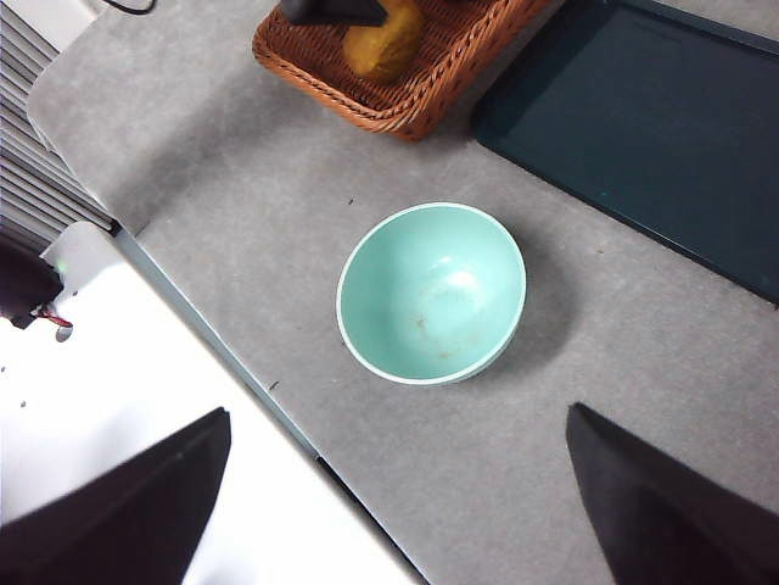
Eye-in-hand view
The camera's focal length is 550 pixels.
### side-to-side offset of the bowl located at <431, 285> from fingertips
About 2.3 cm to the right.

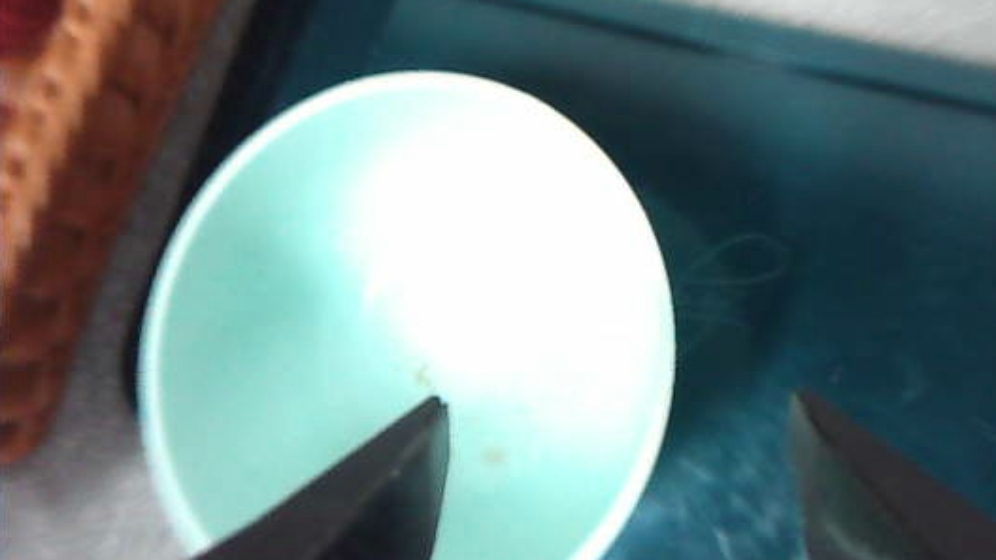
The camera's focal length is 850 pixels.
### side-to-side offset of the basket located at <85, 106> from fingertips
About 13.6 cm to the left.

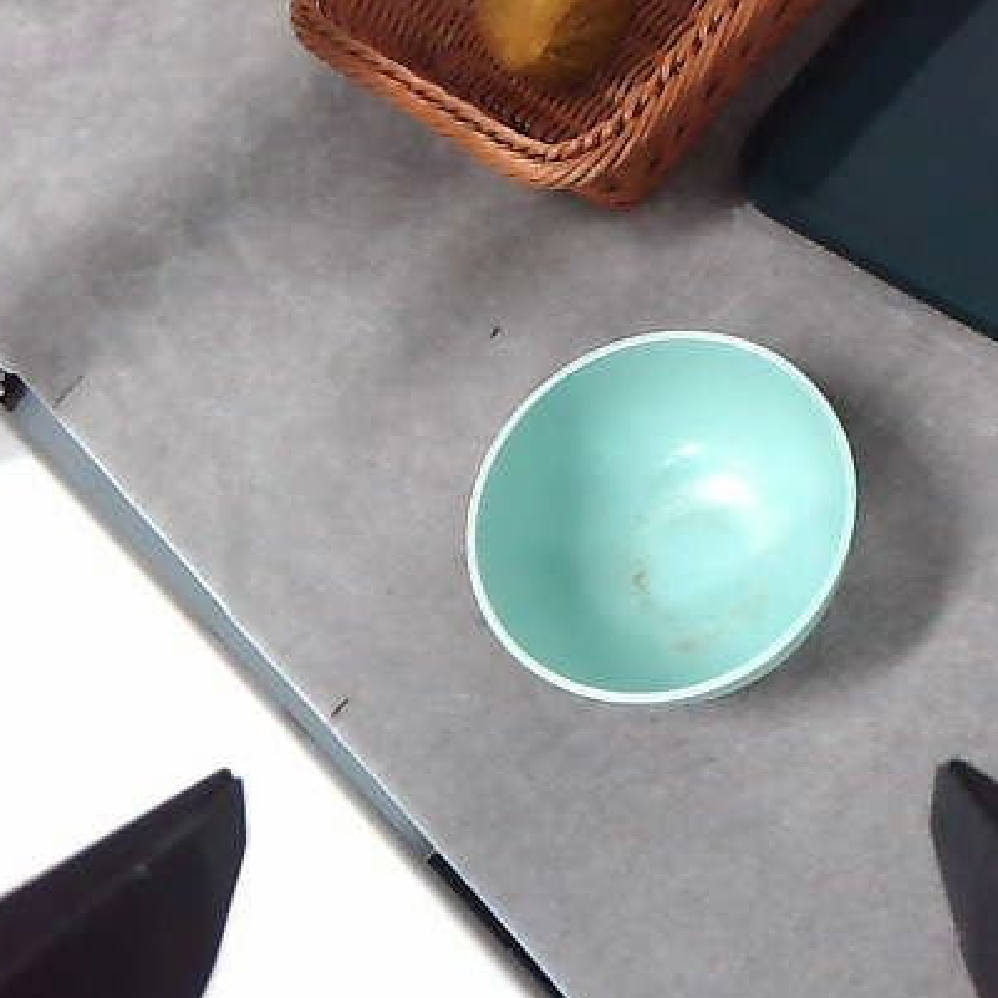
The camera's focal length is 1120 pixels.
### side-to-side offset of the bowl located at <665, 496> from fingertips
About 2.6 cm to the right.

